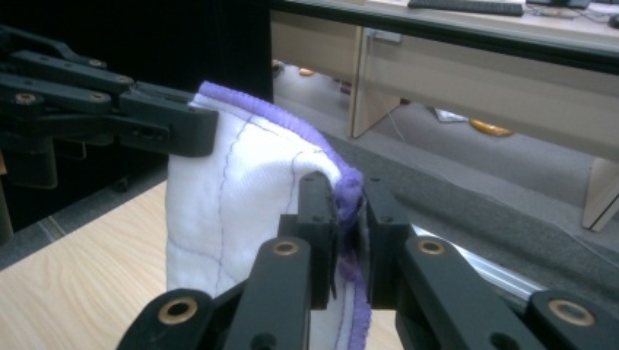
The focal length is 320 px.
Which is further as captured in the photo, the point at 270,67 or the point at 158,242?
the point at 270,67

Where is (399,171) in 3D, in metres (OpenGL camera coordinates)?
(0.461, 0.025, -1.603)

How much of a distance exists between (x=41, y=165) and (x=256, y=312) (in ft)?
0.364

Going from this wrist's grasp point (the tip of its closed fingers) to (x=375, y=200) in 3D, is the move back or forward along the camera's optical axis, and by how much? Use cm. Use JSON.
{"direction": "back", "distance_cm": 2.4}

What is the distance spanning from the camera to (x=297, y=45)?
1843 mm

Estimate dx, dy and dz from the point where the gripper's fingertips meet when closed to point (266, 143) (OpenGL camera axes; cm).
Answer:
(-2.7, 2.2, -2.3)

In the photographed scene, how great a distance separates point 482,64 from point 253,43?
930mm

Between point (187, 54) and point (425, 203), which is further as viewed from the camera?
point (425, 203)

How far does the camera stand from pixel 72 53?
157 millimetres

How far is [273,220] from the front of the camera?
0.144 meters

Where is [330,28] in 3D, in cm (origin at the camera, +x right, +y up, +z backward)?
(11.6, 76.4, -163.0)

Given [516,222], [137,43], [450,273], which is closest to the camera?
[450,273]

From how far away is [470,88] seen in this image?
1343 millimetres

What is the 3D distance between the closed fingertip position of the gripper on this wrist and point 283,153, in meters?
0.029

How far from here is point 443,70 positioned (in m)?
1.380

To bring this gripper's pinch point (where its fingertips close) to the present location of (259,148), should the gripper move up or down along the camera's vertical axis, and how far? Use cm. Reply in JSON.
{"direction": "up", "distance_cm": 2.0}

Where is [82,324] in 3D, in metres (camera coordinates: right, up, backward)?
(-0.279, -0.184, -0.389)

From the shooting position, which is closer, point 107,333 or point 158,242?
point 107,333

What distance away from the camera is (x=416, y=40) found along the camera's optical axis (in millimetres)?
1379

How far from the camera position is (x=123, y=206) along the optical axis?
0.544 metres

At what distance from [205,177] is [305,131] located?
0.057m

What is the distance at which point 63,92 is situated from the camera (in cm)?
11.7

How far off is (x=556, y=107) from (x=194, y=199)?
4.739ft

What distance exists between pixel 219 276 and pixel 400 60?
1528mm

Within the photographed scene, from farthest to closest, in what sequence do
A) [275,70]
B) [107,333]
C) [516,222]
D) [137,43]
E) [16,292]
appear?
[275,70] → [516,222] → [137,43] → [16,292] → [107,333]

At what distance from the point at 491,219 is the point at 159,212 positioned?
51.99 inches

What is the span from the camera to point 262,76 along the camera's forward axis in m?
1.395
